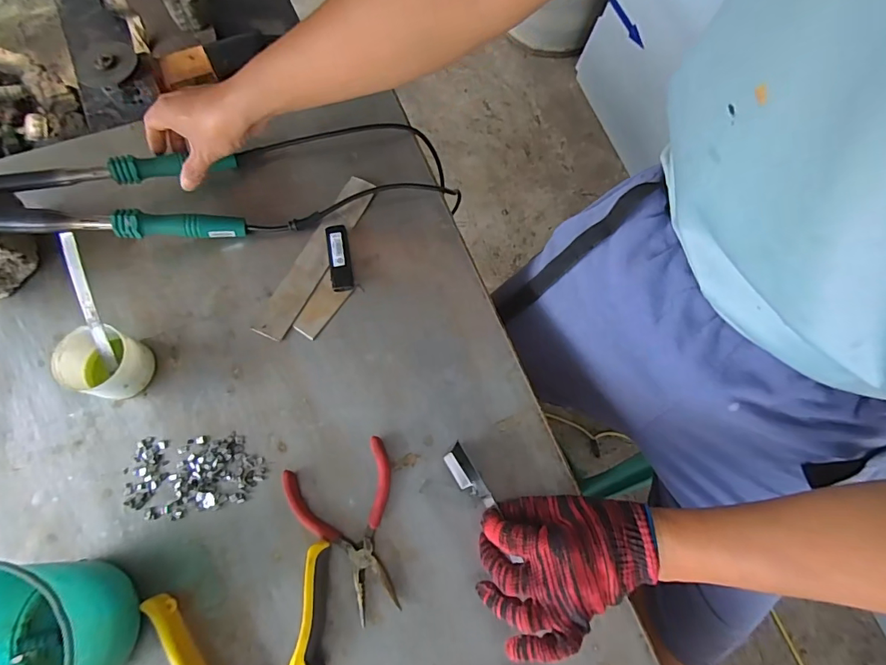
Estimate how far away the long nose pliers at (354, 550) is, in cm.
42.4
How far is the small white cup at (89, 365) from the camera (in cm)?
45.4
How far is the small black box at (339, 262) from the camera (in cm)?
51.4
